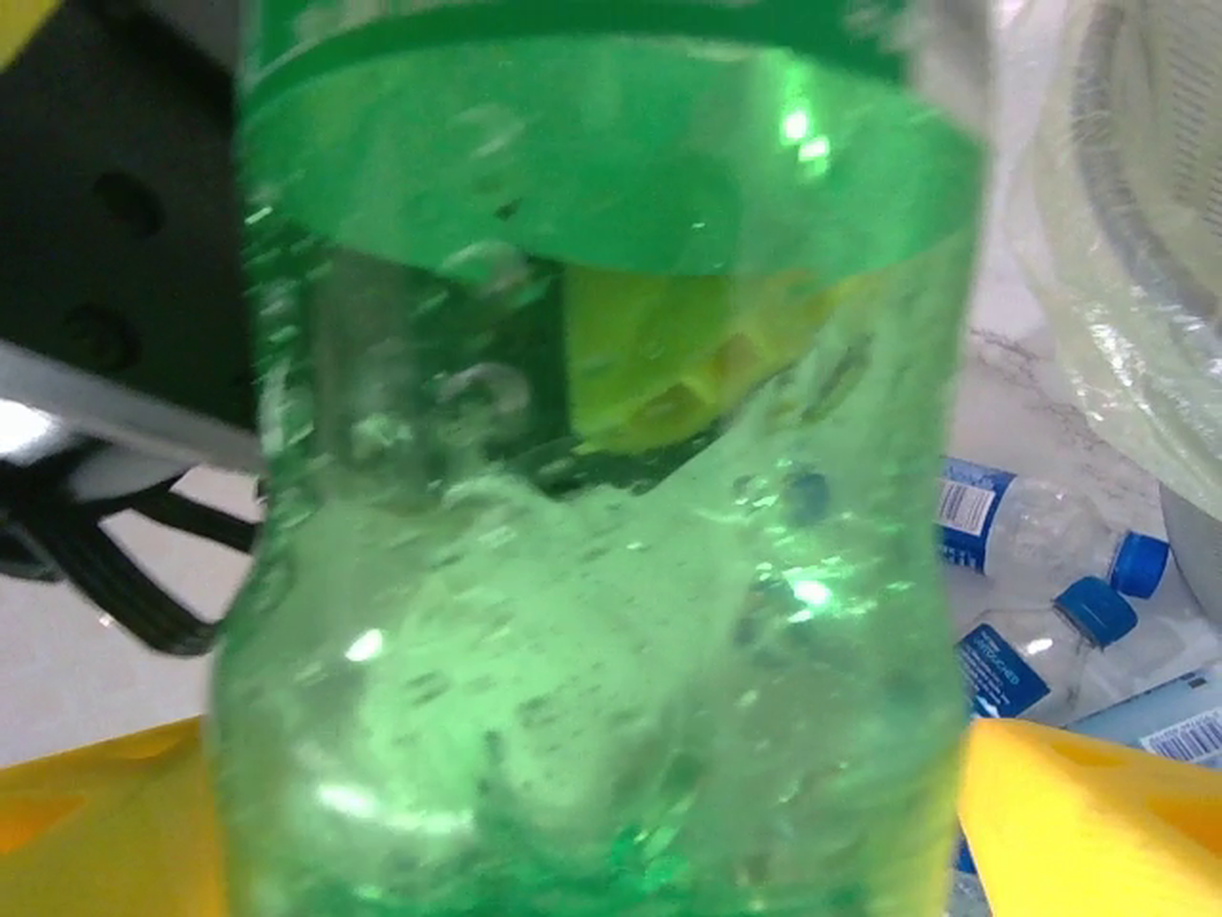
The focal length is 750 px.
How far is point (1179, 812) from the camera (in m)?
0.069
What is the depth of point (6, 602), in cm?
49.9
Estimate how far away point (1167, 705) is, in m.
0.307
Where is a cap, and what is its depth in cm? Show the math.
Position in the image: (1096, 610)
Endpoints: (1079, 629), (1115, 592)
Apparent size = √((1115 - 1079)² + (629 - 592)²) = 52 px
Actual size ≈ 2.4 cm
Depth = focal length · actual size / apparent size = 750 · 2.4 / 52 = 34.6 cm
